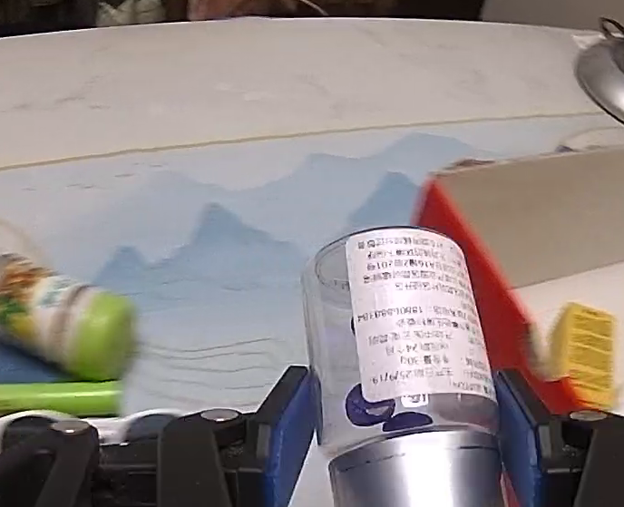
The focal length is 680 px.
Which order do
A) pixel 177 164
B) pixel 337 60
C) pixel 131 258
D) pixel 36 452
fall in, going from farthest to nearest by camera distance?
1. pixel 337 60
2. pixel 177 164
3. pixel 131 258
4. pixel 36 452

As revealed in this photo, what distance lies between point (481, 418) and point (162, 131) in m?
0.409

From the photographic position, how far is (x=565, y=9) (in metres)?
1.023

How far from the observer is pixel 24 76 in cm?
51.8

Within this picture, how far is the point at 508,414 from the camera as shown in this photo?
120 mm

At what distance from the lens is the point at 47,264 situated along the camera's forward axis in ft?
1.284

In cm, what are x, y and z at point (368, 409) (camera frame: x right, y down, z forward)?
(1.0, 2.9, 12.5)

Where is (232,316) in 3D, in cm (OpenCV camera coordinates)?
(-4.5, 3.5, 38.4)

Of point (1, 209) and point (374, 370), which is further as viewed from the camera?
point (1, 209)

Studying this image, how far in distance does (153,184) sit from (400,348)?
1.154 feet

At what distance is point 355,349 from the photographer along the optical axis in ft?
0.427

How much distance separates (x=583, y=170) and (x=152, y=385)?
26.4 centimetres

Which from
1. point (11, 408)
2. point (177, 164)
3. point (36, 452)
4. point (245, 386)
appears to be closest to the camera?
point (36, 452)

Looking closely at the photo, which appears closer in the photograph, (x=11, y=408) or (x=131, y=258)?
(x=11, y=408)

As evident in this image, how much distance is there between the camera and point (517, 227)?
371mm

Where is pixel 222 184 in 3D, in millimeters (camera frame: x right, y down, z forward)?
(-61, -46, 459)

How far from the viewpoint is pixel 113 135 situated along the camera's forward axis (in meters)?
0.479

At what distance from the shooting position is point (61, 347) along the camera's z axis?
317mm

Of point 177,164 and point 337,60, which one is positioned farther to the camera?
point 337,60

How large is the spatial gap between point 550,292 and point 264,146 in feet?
0.744

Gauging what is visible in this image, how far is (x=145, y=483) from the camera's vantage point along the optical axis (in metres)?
0.097

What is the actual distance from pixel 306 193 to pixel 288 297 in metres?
0.092

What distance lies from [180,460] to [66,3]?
1.239 meters
